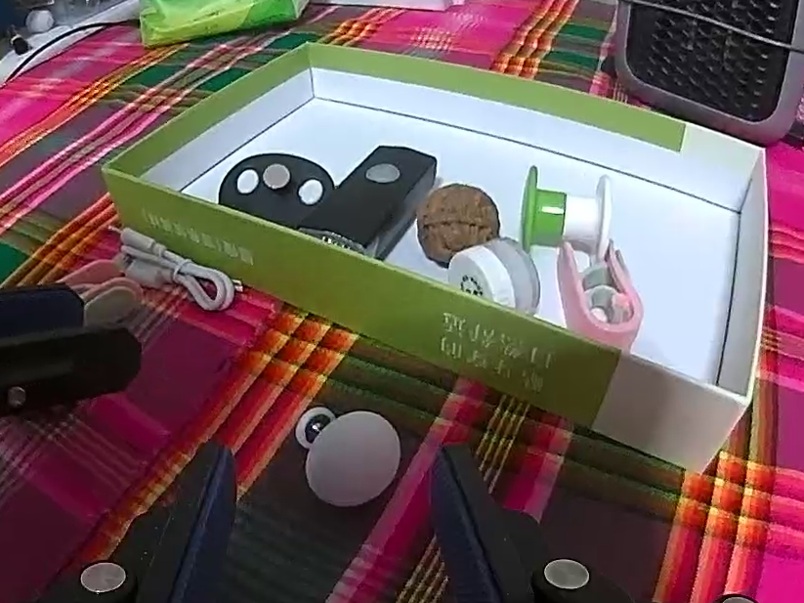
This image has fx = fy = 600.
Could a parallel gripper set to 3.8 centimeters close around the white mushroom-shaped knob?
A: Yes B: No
A

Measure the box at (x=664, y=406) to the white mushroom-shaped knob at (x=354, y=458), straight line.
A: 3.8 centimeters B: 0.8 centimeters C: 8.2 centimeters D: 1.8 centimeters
C

